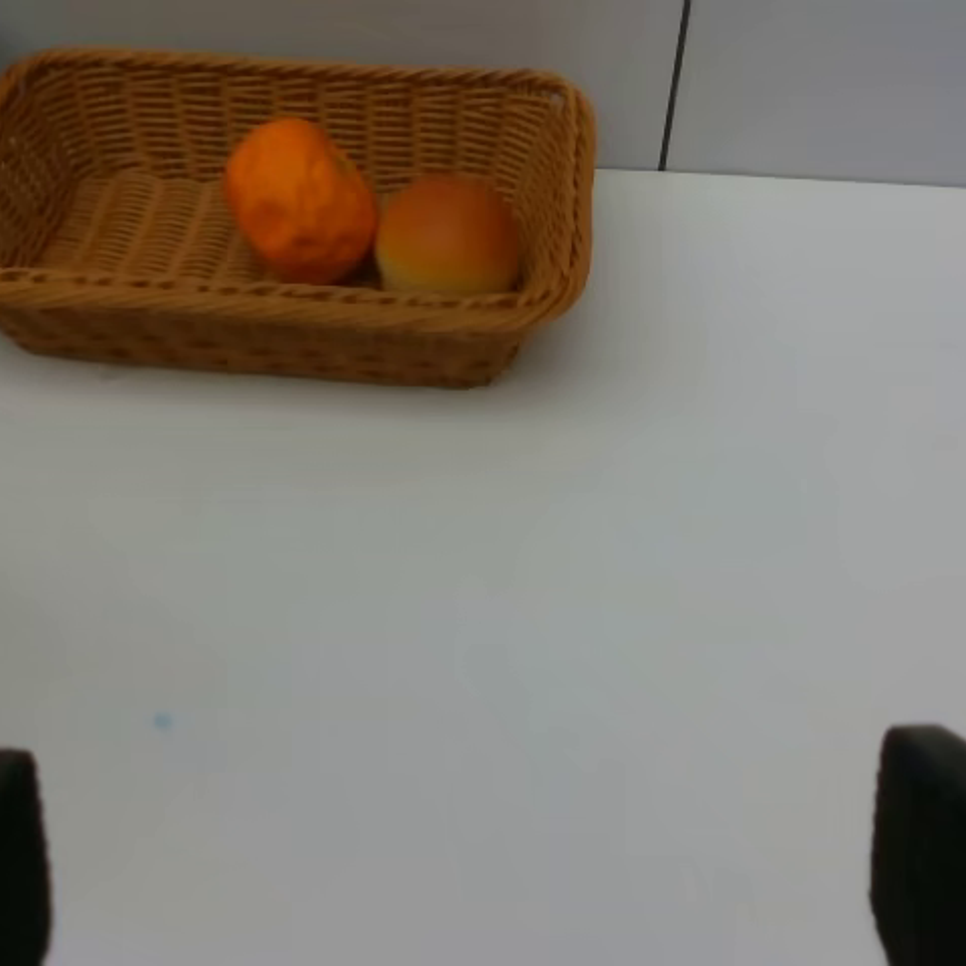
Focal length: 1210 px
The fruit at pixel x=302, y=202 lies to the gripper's left.
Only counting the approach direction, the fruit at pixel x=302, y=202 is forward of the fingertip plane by 0.409 m.
